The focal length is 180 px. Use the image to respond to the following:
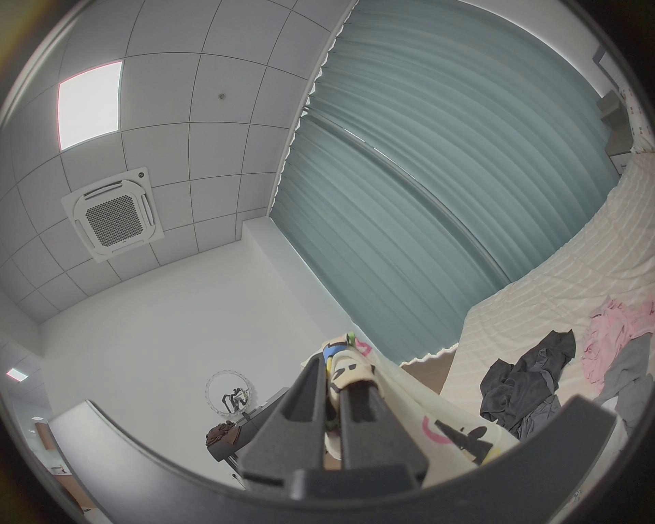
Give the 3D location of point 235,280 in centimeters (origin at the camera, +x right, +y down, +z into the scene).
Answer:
(-126.8, 25.5, 228.2)

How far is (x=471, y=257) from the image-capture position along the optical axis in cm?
107.4

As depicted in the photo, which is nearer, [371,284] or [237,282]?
[371,284]

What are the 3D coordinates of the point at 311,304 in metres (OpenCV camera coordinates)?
(-0.187, 0.525, 2.146)

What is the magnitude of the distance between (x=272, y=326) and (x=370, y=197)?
1.861 meters

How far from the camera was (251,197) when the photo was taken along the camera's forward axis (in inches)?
88.58

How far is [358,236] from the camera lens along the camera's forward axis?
1.735m

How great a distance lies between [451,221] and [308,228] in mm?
1594

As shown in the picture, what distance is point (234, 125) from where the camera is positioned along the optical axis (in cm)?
134.1

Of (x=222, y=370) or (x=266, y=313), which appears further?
(x=266, y=313)

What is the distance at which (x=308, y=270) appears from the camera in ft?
7.969

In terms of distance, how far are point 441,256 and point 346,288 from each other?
1145 millimetres

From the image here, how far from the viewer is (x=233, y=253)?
252.3cm

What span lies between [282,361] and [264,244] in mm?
1558

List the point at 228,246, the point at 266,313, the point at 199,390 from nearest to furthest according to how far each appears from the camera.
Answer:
the point at 199,390, the point at 266,313, the point at 228,246

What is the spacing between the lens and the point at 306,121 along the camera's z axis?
1.654 meters

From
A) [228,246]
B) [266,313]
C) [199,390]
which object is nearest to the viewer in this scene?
[199,390]

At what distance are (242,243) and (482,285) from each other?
3.043 m

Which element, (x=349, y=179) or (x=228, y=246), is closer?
(x=349, y=179)

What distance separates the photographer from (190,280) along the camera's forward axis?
6.581 feet

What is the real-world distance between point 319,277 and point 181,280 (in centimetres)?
189.4

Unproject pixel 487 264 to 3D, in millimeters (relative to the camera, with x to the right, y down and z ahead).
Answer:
(1152, 17, 1000)

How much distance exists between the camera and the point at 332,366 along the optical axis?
0.258 ft
